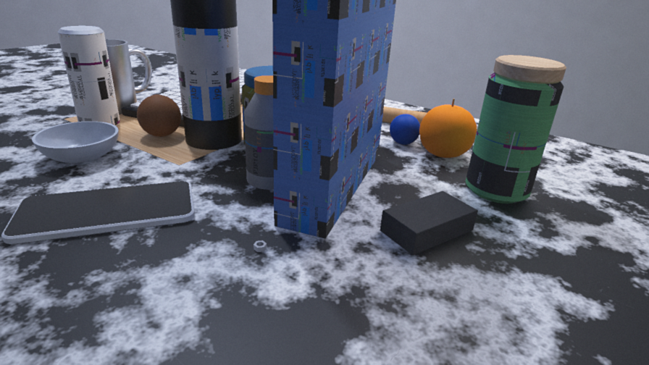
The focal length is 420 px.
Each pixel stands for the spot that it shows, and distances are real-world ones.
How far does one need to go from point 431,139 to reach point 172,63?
0.712 m

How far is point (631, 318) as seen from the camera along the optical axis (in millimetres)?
312

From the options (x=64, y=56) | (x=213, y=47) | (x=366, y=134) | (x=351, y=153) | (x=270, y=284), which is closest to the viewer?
(x=270, y=284)

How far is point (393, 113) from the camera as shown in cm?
66.4

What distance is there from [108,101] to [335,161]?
0.387 metres

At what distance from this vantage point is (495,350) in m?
0.279

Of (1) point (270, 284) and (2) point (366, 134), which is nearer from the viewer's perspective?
(1) point (270, 284)

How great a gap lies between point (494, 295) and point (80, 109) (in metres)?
0.556

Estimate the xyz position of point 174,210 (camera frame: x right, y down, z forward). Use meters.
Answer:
(-0.142, 0.026, 0.399)

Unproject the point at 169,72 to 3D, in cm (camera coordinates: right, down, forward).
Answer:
(-33.7, -23.8, 91.3)

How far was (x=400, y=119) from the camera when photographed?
57.9cm

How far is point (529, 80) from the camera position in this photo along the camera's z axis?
0.398m

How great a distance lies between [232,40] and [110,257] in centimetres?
29.2

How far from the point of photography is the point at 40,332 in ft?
0.898

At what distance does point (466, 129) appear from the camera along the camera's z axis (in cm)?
52.6

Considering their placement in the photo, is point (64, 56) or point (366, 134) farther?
point (64, 56)

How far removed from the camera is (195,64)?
0.501m

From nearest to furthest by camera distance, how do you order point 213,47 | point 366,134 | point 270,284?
point 270,284 < point 366,134 < point 213,47

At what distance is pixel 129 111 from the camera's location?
2.107 feet

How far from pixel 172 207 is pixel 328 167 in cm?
16.2

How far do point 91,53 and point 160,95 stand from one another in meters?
0.097

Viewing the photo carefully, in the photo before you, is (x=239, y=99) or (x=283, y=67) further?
(x=239, y=99)

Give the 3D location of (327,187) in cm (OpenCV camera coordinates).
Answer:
(0.2, 0.5, 35.9)
